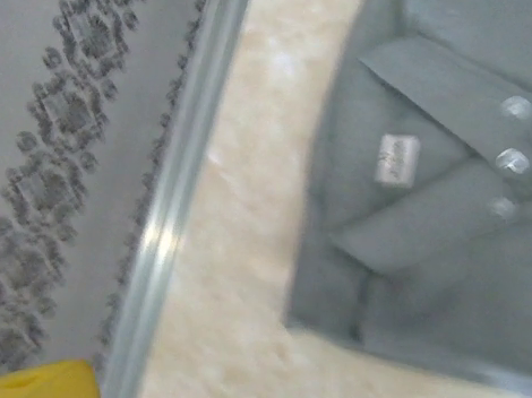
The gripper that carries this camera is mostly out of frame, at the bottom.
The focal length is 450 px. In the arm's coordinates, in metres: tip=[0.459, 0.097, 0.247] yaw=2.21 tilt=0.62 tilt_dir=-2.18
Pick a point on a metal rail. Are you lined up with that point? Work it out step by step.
Metal rail: at (176, 232)
Where the gripper would land if lowered straight down: (386, 316)
Offset right in the image ≈ -0.180 m
Offset up in the image ≈ 0.063 m
Image right, in the arm's axes = (cos(yaw), sin(yaw)) = (cos(2.21), sin(2.21)) = (-0.597, 0.803)
Image up, in the arm's axes = (-sin(yaw), cos(yaw)) = (-0.803, -0.597)
Move = offset right × image right + offset up × image up = -0.180 × (-0.597, 0.803) + 0.063 × (-0.803, -0.597) = (0.057, -0.182) m
Goal = tip + move = (0.459, 0.097) + (0.057, -0.182) = (0.516, -0.085) m
Length of the move = √(0.057² + (-0.182)²) = 0.191 m
Lined up (within 0.02 m)? 0.191 ≥ 0.02, so no
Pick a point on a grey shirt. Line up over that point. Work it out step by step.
Grey shirt: at (503, 185)
Where the gripper would land if lowered straight down: (386, 316)
Offset right in the image ≈ 0.075 m
Offset up in the image ≈ 0.083 m
Image right, in the arm's axes = (cos(yaw), sin(yaw)) = (cos(2.21), sin(2.21)) = (-0.597, 0.803)
Image up, in the arm's axes = (-sin(yaw), cos(yaw)) = (-0.803, -0.597)
Move = offset right × image right + offset up × image up = 0.075 × (-0.597, 0.803) + 0.083 × (-0.803, -0.597) = (-0.111, 0.011) m
Goal = tip + move = (0.459, 0.097) + (-0.111, 0.011) = (0.348, 0.108) m
Length of the move = √((-0.111)² + 0.011²) = 0.112 m
Lined up to begin with (within 0.02 m)? 0.112 ≥ 0.02, so no
